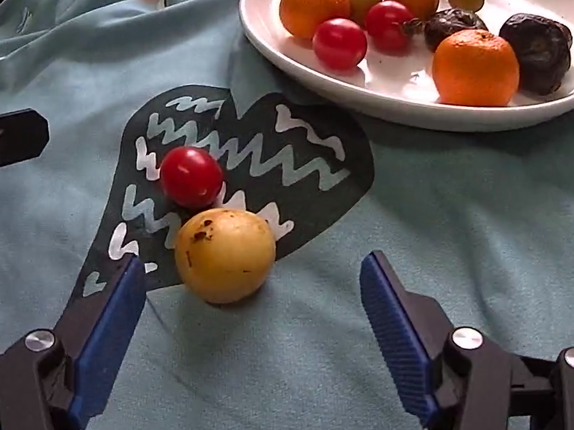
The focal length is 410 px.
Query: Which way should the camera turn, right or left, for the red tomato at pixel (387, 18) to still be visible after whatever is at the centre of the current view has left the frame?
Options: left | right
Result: right
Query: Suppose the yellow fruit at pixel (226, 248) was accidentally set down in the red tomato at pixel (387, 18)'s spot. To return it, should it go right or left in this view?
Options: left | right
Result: left
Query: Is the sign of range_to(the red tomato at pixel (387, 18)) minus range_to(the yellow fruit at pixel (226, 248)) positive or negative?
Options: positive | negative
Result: positive
